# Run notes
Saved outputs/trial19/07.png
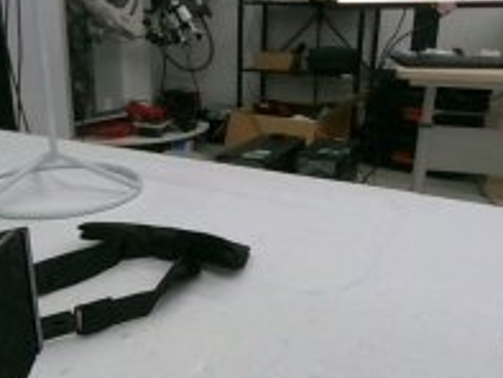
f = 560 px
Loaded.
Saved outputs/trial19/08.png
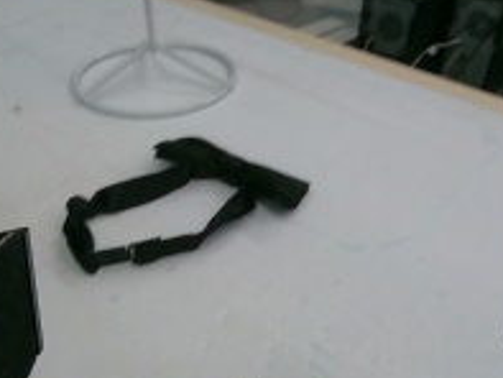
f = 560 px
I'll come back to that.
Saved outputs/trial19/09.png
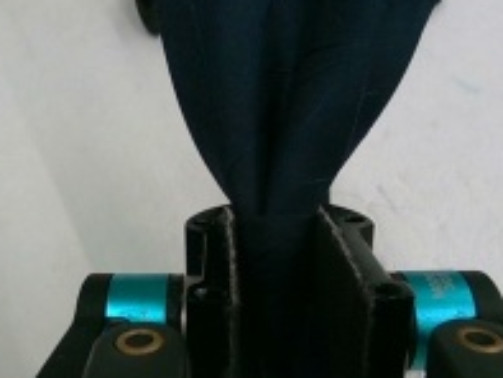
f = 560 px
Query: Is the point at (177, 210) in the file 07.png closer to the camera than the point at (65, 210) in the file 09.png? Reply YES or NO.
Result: NO.
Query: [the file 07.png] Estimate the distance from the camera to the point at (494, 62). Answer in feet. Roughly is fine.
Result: ~5 ft.
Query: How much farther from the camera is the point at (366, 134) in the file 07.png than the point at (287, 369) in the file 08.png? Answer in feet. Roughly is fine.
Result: 9 ft.
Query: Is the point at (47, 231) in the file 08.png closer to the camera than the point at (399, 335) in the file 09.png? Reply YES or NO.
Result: NO.
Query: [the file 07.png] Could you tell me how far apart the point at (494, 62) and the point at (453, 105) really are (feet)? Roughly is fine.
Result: ~4 ft.
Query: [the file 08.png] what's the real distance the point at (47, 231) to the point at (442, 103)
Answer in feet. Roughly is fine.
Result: ~1 ft.
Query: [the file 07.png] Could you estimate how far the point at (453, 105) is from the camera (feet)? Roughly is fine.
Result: ~8 ft.
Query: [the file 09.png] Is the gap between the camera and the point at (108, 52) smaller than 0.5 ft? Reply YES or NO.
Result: NO.
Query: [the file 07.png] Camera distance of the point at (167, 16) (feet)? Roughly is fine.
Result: ~10 ft.
